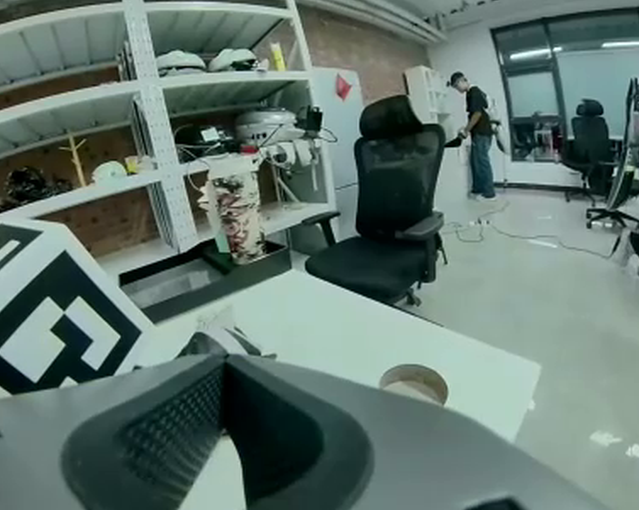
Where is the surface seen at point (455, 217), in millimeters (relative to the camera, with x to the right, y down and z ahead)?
(1582, -400, 2990)

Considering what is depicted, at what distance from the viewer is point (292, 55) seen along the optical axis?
54.30 inches

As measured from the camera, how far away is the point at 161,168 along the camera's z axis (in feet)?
3.017

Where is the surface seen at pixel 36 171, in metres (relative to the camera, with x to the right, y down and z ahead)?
(-1.205, -0.361, 0.628)

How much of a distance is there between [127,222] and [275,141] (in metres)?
1.110

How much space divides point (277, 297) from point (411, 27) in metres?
4.281

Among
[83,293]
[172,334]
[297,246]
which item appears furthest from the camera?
[297,246]

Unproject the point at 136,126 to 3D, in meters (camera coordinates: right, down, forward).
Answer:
(-1.102, -0.826, 1.198)

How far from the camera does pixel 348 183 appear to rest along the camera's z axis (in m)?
1.841

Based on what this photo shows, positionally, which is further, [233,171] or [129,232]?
[129,232]

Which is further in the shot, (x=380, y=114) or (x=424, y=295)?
(x=424, y=295)

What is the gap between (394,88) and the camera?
10.345ft

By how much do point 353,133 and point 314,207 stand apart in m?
0.659

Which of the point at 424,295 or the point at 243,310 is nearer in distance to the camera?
the point at 243,310

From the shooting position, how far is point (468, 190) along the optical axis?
367.4cm

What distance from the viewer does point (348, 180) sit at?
1835mm

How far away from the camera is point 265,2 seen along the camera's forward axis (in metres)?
1.716

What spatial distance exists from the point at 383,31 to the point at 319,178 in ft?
9.842

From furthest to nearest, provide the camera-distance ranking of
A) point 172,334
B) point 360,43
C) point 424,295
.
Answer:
point 360,43
point 424,295
point 172,334

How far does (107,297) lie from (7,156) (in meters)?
1.882

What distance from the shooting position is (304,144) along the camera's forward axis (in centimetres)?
140.3

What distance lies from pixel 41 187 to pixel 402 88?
4.106m

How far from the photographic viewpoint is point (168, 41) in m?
1.052
